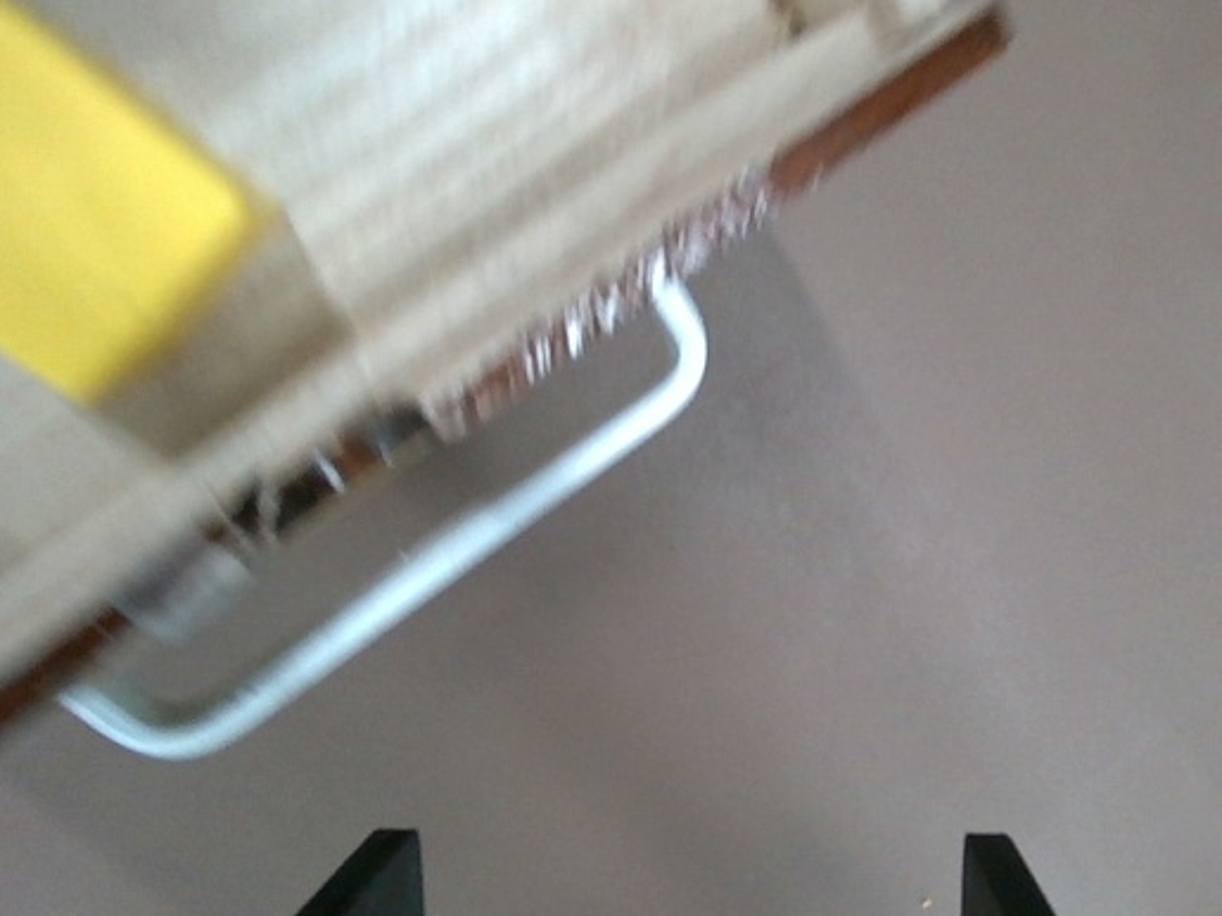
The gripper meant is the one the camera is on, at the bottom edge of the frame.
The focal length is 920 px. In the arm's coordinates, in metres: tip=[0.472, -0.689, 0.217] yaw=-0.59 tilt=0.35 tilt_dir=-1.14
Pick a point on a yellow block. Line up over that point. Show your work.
Yellow block: pixel (117, 226)
Where the gripper would land: (557, 550)
Offset right in the picture ~ -0.087 m
Offset up in the picture ~ 0.115 m
Picture right, in the arm's axes = (cos(yaw), sin(yaw)) = (cos(-0.59), sin(-0.59)) = (0.831, -0.556)
Picture up, in the arm's axes = (-sin(yaw), cos(yaw)) = (0.556, 0.831)
Move = offset right * picture right + offset up * picture up = -0.087 * (0.831, -0.556) + 0.115 * (0.556, 0.831) = (-0.008, 0.144) m
Target = tip + move = (0.472, -0.689) + (-0.008, 0.144) = (0.464, -0.545) m
Distance to move = sqrt((-0.008)**2 + 0.144**2) = 0.144 m
Already lined up (within 0.02 m)? 0.144 >= 0.02, so no
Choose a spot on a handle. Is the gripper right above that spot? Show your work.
Handle: pixel (155, 727)
Where the gripper would land: (557, 550)
Offset right in the picture ~ -0.104 m
Offset up in the picture ~ 0.011 m (measured parallel to the ground, though from here the point appears below the landing spot)
Picture right, in the arm's axes = (cos(yaw), sin(yaw)) = (cos(-0.59), sin(-0.59)) = (0.831, -0.556)
Picture up, in the arm's axes = (-sin(yaw), cos(yaw)) = (0.556, 0.831)
Move = offset right * picture right + offset up * picture up = -0.104 * (0.831, -0.556) + 0.011 * (0.556, 0.831) = (-0.080, 0.067) m
Target = tip + move = (0.472, -0.689) + (-0.080, 0.067) = (0.392, -0.622) m
Distance to move = sqrt((-0.080)**2 + 0.067**2) = 0.104 m
Lined up (within 0.02 m)? 0.104 >= 0.02, so no
